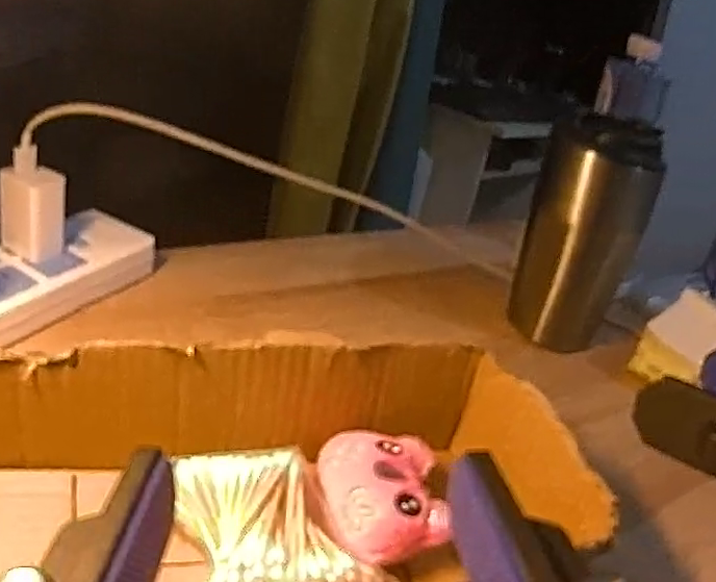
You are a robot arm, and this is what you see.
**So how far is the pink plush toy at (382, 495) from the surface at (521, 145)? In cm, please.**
Just about 120.9 cm.

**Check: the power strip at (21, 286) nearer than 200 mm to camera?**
no

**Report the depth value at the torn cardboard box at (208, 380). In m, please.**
0.266 m from the camera.

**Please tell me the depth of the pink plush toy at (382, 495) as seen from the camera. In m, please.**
0.253 m, roughly.

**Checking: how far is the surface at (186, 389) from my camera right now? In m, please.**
Looks like 0.264 m.

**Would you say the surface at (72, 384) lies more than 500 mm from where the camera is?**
no

